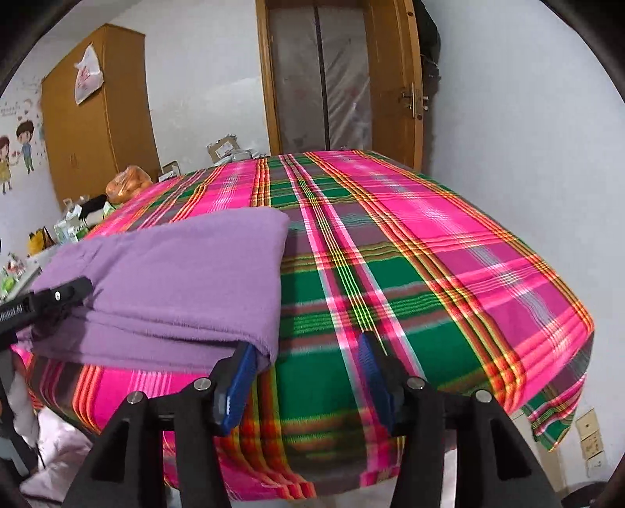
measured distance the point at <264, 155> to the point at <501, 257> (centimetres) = 177.6
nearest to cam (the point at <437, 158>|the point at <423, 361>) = point at <423, 361>
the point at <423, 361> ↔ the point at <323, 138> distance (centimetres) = 209.2
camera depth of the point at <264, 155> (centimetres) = 162.9
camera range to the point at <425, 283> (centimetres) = 16.6
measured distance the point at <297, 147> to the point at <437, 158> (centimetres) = 118.1
